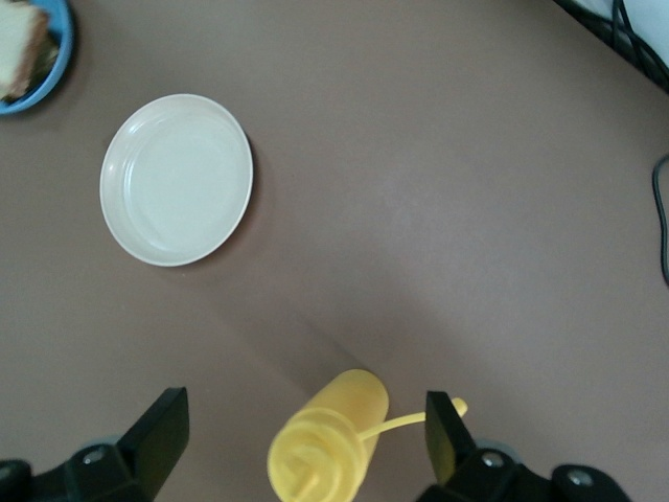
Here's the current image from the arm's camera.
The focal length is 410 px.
Which is the more faraway one, the bottle at 325,445 or point 378,58?
=> point 378,58
distance from point 15,255 to the bottle at 325,445 (millimetres)?
=> 521
I need to know which is nearer the camera, point 12,335 or point 630,205.
=> point 630,205
What's the distance to point 393,371 from the camera position (millimetres)?
=> 411
From this vantage point, how far off is point 434,329 (millimetres)?
=> 405
